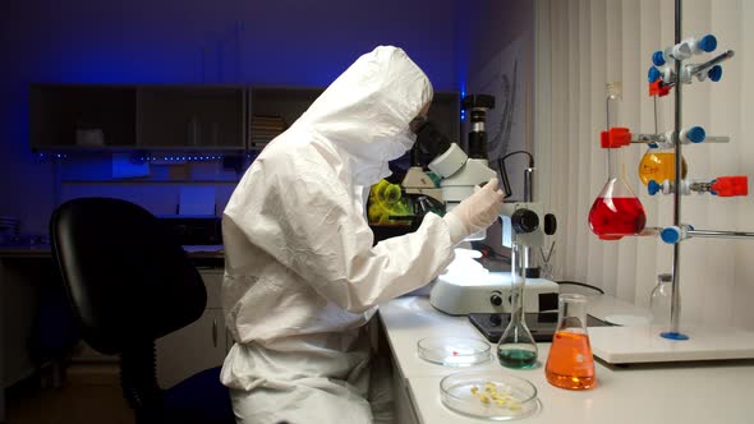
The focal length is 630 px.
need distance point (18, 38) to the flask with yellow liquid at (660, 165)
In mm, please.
2500 mm

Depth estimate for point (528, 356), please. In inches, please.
31.6 in

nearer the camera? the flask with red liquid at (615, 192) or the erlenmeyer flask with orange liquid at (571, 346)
The erlenmeyer flask with orange liquid

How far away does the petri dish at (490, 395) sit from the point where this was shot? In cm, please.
71.0 cm

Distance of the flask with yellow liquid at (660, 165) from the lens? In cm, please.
97.0 cm

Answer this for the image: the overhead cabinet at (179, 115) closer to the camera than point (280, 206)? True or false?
False

